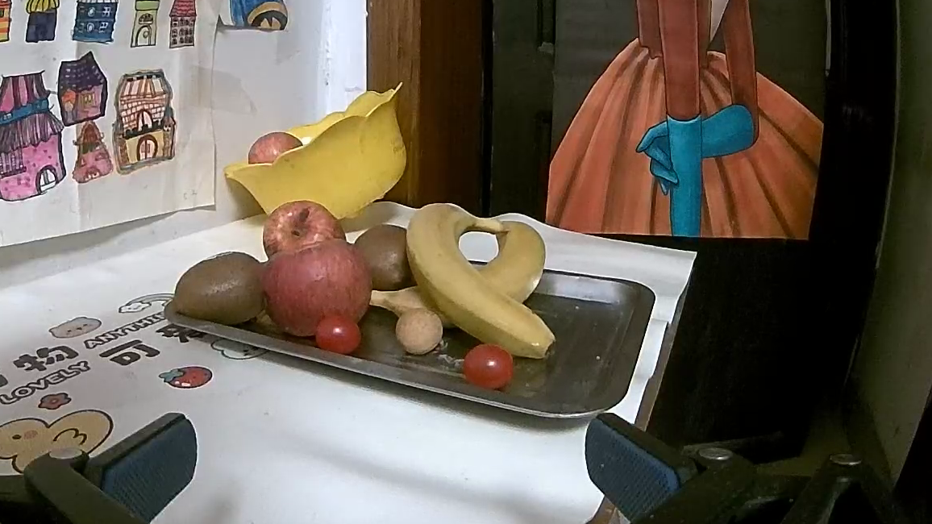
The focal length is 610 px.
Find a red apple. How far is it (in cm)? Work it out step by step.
Location: (323, 280)
Edge pixels: (267, 301), (370, 277)
Apparent span = sqrt((370 - 267)**2 + (301 - 277)**2) = 106 px
True span ~ 6.4 cm
Depth = focal length * true span / apparent span = 610 * 6.4 / 106 = 36.8 cm
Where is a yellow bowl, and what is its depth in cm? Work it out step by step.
Location: (350, 160)
Edge pixels: (258, 202), (400, 134)
Apparent span = sqrt((400 - 258)**2 + (202 - 134)**2) = 157 px
True span ~ 16.5 cm
Depth = focal length * true span / apparent span = 610 * 16.5 / 157 = 64.1 cm
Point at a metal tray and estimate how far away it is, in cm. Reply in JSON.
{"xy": [596, 320], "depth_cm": 38.8}
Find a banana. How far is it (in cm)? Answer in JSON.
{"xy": [448, 280], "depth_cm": 35.1}
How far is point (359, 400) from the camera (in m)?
0.31
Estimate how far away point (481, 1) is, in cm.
88.6
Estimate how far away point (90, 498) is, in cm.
7.2
